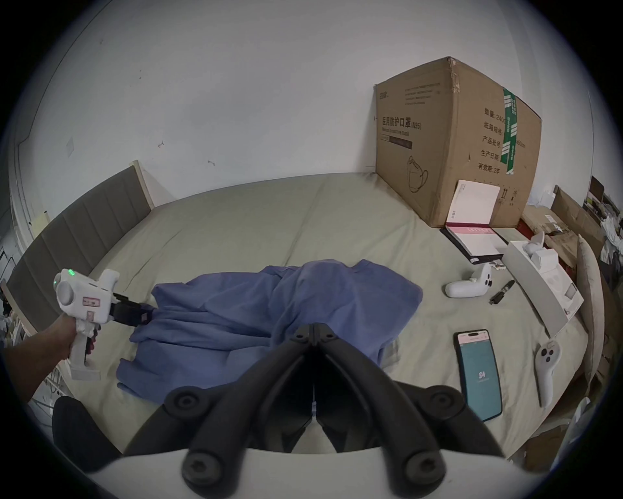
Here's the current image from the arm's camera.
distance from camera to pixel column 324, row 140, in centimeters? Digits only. 85.8
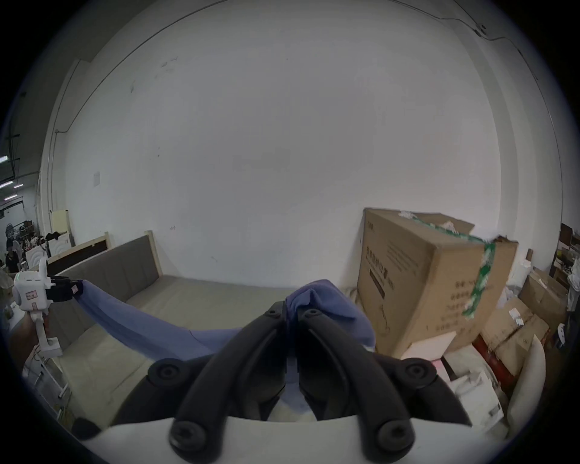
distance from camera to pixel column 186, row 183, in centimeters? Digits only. 95.6
